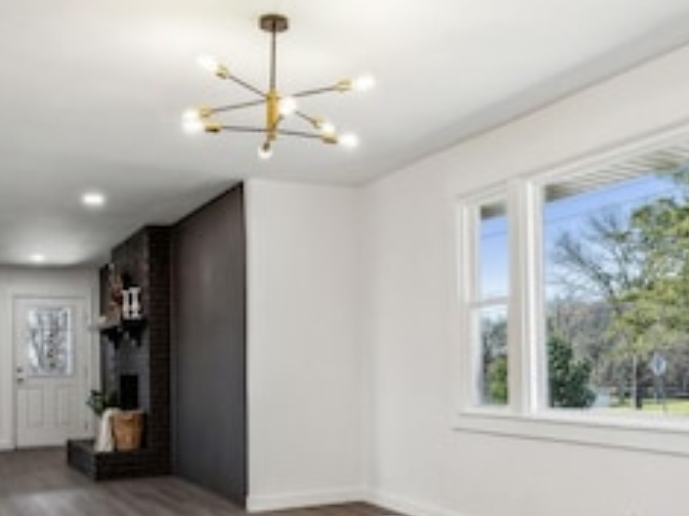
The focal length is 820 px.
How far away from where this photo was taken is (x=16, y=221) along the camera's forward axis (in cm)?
784

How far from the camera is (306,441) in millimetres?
6123

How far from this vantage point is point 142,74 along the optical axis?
4.11m

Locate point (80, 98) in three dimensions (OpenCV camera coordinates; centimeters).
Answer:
(-138, -80, 444)

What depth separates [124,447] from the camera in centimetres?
796

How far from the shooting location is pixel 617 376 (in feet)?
13.9

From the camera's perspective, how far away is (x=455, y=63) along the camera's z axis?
4.03 m

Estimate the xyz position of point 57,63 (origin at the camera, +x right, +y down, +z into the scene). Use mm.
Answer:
(-1324, -867, 3947)

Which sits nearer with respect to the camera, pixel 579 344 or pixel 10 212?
pixel 579 344

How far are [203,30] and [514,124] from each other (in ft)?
6.79

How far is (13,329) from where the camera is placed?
10.8 m

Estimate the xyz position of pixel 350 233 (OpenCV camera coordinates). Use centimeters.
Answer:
(5, -16, 656)

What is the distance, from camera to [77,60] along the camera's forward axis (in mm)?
3913

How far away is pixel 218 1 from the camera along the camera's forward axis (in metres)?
3.35

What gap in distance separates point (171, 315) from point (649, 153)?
5075 mm

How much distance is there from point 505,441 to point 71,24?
3.17 m

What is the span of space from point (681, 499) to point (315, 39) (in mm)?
2608

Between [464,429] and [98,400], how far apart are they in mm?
5259

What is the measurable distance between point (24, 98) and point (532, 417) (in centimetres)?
324
